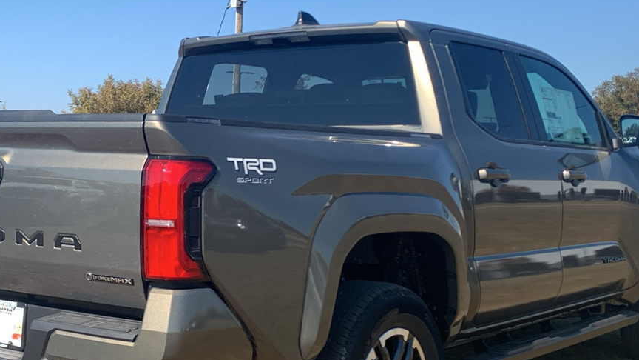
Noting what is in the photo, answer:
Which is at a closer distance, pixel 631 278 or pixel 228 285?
pixel 228 285

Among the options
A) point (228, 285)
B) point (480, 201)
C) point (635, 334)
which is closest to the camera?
point (228, 285)

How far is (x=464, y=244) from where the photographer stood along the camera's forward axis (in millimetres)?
4071

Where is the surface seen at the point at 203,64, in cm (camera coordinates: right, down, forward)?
(-63, -63, 497)

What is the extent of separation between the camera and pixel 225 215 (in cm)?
290

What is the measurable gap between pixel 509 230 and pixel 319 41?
1.29 metres

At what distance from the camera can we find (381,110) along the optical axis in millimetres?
4374

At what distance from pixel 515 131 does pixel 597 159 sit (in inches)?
33.4

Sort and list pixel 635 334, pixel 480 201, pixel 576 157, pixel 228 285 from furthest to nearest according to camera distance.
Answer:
pixel 635 334 → pixel 576 157 → pixel 480 201 → pixel 228 285

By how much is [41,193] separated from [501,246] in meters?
2.25

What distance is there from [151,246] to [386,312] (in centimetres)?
109

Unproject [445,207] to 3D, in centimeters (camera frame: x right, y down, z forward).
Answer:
(53, 12, 395)

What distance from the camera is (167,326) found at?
2.77 m

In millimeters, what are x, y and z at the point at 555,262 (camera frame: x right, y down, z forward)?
(1206, 429, 4840)

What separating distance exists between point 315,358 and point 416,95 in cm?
153

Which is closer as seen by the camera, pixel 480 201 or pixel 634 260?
pixel 480 201

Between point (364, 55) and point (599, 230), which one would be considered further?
point (599, 230)

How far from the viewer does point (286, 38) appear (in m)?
4.62

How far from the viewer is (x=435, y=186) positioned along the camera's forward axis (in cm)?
392

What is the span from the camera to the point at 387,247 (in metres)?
3.98

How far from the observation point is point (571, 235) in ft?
16.5

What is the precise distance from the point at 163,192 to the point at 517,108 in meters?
2.67

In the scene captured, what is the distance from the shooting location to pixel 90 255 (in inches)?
115
